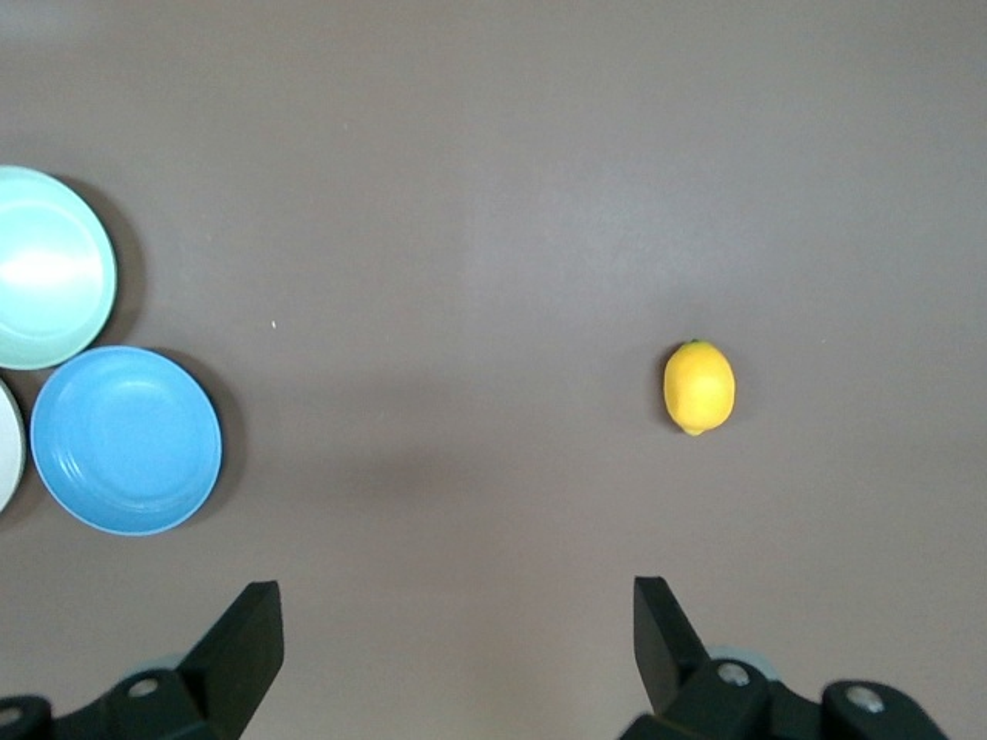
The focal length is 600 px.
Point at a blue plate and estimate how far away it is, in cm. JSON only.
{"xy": [125, 427], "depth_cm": 61.6}
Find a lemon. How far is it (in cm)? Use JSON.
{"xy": [700, 384], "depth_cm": 55.4}
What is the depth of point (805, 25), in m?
0.562
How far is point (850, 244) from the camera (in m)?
0.587
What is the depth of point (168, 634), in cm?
65.5
